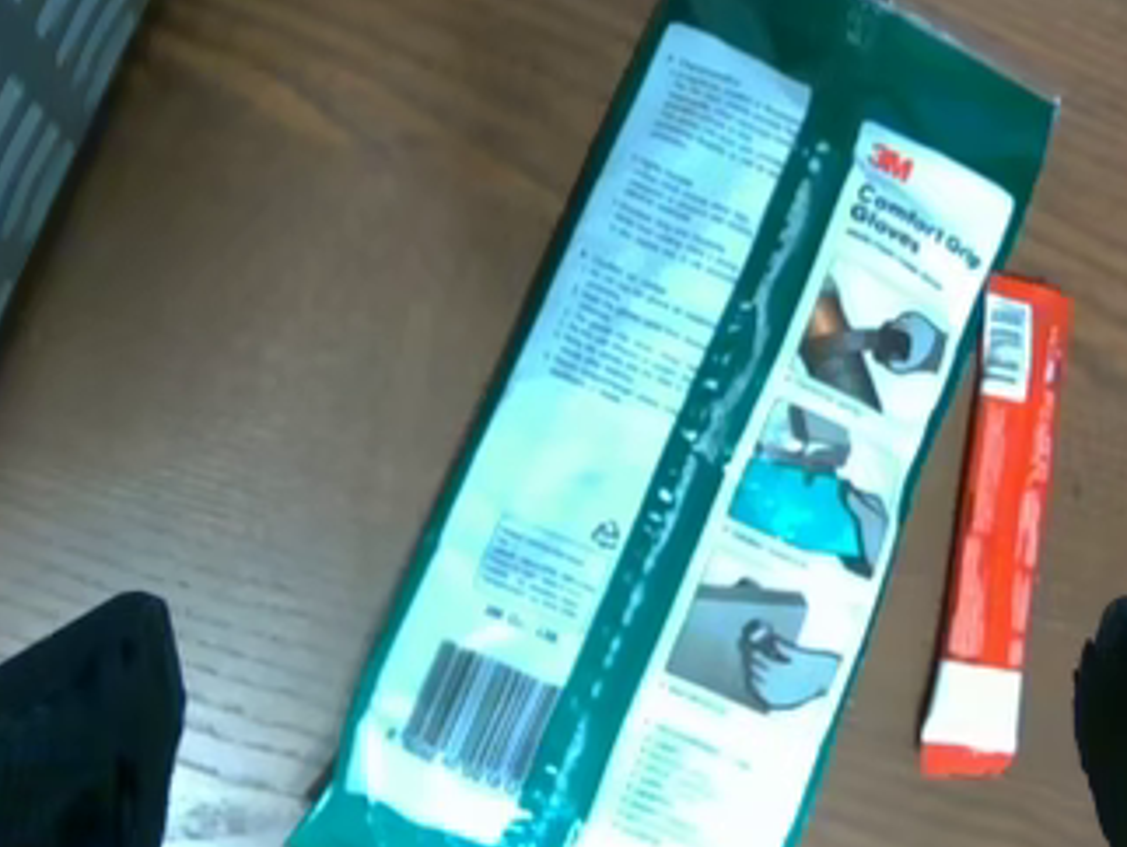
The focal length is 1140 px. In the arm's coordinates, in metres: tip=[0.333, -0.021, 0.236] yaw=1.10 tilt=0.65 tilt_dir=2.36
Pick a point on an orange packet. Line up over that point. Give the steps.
Orange packet: pixel (1027, 309)
Going straight down, the gripper lands at: (425, 498)
Offset right in the picture: about 0.193 m
Offset up in the picture: about 0.061 m
Picture right, in the arm's axes = (cos(yaw), sin(yaw)) = (cos(1.10), sin(1.10)) = (0.454, 0.891)
Picture up, in the arm's axes = (-sin(yaw), cos(yaw)) = (-0.891, 0.454)
Move = offset right * picture right + offset up * picture up = 0.193 * (0.454, 0.891) + 0.061 * (-0.891, 0.454) = (0.033, 0.200) m
Target = tip + move = (0.333, -0.021) + (0.033, 0.200) = (0.366, 0.179) m
Length of the move = sqrt(0.033^2 + 0.200^2) = 0.203 m
Already lined up (within 0.02 m)? 0.203 >= 0.02, so no
